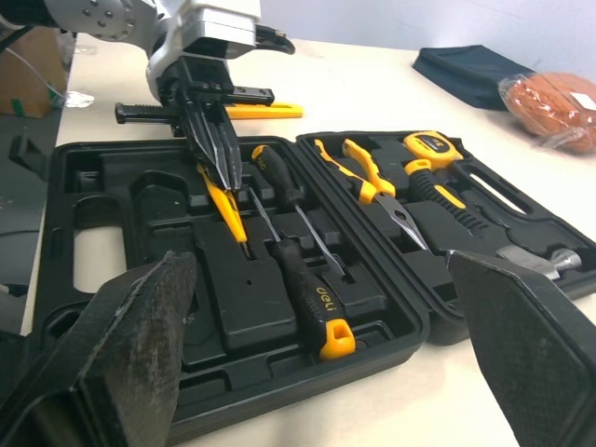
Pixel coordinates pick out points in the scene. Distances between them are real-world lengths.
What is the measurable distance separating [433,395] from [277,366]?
86 mm

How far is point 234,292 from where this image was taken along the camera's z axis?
0.200 metres

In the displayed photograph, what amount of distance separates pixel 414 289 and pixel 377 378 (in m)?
0.057

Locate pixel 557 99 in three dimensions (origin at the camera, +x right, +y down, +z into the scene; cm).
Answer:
(36.7, -17.3, 51.9)

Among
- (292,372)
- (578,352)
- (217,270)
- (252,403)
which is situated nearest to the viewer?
(578,352)

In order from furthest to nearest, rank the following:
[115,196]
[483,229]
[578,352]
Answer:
1. [483,229]
2. [115,196]
3. [578,352]

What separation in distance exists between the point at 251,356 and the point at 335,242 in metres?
0.100

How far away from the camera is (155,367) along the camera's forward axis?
0.068m

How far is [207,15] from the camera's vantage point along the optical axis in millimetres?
222

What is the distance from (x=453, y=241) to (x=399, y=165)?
0.107 m

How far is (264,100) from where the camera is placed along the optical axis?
30.3cm

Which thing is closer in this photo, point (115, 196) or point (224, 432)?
point (224, 432)

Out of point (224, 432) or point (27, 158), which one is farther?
point (27, 158)

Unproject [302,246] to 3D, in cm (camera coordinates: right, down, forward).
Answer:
(0.1, 1.7, 24.6)

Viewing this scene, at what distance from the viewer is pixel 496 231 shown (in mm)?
282

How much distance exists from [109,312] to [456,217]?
0.914 ft

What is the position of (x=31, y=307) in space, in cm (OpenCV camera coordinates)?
(-13.7, 4.4, 18.4)

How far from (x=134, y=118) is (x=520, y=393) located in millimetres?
276

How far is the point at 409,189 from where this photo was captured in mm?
325

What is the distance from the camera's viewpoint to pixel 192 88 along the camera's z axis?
25.9cm

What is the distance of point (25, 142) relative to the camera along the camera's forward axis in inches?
9.49

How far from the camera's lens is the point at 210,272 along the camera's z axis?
8.19 inches
